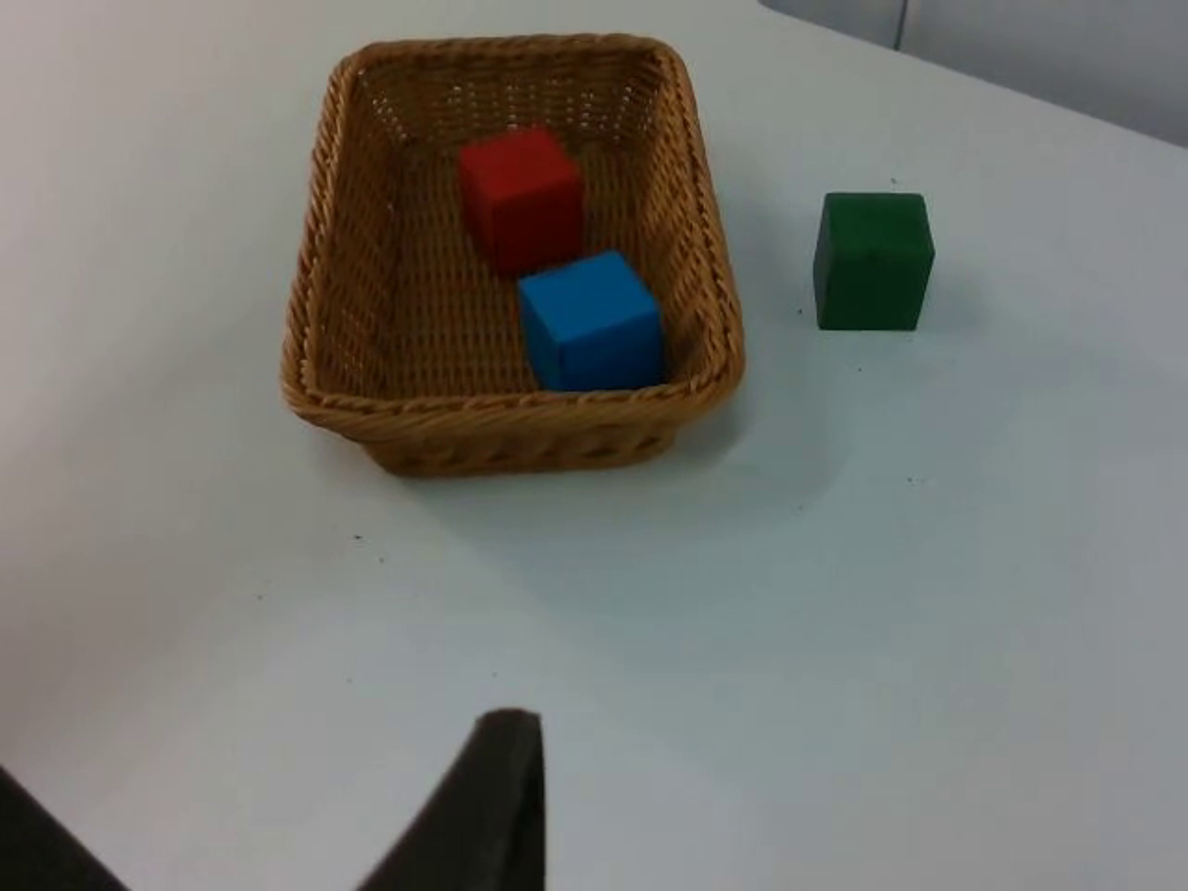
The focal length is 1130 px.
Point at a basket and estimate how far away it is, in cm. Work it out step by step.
Position in the image: (327, 297)
Edges: (298, 264), (726, 247)
Size in pixels = √((726 - 298)² + (264 - 247)²) = 428 px
Actual size ≈ 19.6 cm
Depth = focal length × actual size / size in pixels = 1130 × 19.6 / 428 = 51.7 cm
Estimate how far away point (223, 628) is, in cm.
46.3
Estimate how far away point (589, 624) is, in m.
0.463
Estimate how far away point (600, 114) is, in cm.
65.6
